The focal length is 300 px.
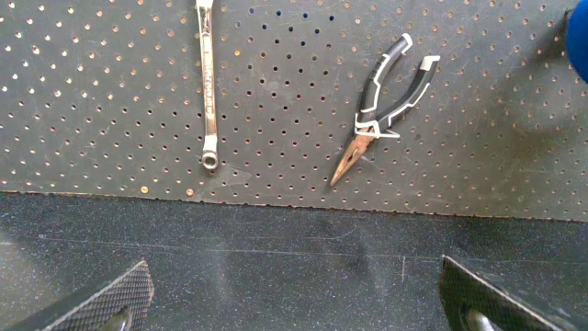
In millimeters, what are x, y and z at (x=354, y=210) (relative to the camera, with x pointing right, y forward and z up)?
(82, 367, -54)

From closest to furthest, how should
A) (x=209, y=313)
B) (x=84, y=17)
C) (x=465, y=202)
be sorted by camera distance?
(x=209, y=313)
(x=84, y=17)
(x=465, y=202)

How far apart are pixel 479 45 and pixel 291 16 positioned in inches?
7.62

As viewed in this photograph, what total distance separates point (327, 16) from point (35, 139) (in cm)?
33.5

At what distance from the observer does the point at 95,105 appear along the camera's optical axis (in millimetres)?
310

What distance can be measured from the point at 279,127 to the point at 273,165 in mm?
46

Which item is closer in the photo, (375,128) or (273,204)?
(375,128)

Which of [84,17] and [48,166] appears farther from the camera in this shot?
[48,166]

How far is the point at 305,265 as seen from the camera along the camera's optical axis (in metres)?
0.29

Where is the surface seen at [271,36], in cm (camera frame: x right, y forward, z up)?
(-1.6, 29.3, 12.8)

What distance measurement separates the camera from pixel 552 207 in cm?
37.0

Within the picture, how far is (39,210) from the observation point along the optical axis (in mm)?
321

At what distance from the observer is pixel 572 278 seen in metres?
0.30

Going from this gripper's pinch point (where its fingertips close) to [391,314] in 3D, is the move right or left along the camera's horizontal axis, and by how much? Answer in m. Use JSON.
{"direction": "right", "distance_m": 0.087}

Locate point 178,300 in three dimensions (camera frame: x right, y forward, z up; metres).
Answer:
(-0.091, 0.247, -0.111)

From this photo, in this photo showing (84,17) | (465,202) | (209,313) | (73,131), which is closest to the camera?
(209,313)

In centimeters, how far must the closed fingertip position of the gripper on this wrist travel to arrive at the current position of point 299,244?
21.9

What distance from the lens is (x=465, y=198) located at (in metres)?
0.36

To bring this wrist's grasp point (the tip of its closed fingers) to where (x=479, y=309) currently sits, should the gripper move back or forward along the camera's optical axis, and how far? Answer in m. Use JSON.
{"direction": "back", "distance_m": 0.026}

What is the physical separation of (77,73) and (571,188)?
57.5cm

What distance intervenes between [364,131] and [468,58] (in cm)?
13.1

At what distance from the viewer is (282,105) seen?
31.8cm

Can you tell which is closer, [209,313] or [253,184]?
[209,313]

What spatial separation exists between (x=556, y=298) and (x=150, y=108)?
0.44 m

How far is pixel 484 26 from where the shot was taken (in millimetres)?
295

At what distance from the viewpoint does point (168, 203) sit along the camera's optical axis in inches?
13.75

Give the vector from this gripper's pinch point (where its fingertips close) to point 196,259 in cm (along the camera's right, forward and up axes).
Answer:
(-8.8, 18.7, -5.4)
